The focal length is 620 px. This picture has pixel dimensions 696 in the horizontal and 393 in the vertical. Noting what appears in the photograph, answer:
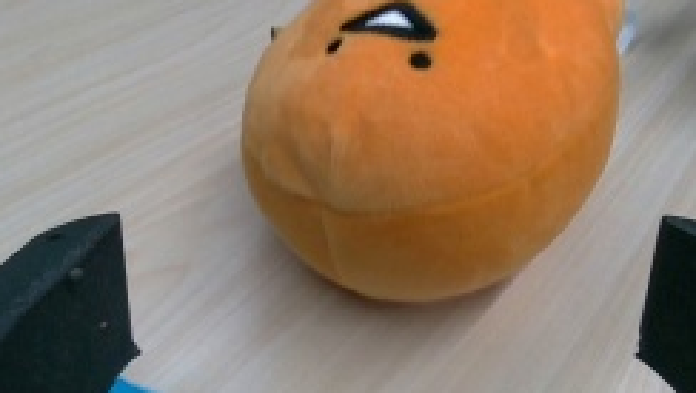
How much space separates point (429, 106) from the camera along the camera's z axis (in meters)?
0.163

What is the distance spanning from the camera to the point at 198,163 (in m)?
0.282

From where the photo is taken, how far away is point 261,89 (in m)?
0.191

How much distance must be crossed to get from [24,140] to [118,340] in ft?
0.770

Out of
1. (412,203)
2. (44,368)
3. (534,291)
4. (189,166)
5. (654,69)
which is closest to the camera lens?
(44,368)

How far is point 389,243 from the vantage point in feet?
0.571

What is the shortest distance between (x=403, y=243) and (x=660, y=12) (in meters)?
0.352

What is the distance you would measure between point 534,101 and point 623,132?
0.172 m

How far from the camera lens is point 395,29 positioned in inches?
6.78

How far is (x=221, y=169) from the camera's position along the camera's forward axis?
280mm

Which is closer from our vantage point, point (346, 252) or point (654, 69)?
point (346, 252)

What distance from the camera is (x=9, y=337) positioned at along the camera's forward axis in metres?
0.064

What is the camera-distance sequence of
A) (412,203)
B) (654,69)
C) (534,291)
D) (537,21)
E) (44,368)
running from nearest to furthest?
(44,368) → (412,203) → (537,21) → (534,291) → (654,69)

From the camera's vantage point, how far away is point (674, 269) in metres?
0.092

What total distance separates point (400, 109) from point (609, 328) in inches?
4.96

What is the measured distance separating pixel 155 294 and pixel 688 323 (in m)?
0.183

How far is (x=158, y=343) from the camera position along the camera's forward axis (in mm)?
211

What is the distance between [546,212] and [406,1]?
73mm

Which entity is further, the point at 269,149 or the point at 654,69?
the point at 654,69

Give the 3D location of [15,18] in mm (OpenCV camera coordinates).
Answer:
(-204, -109, 373)

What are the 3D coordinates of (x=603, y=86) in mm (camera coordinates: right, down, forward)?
(78, -34, 193)

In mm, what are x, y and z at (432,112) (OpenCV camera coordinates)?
(22, -22, 163)

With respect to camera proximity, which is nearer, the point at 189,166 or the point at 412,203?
the point at 412,203
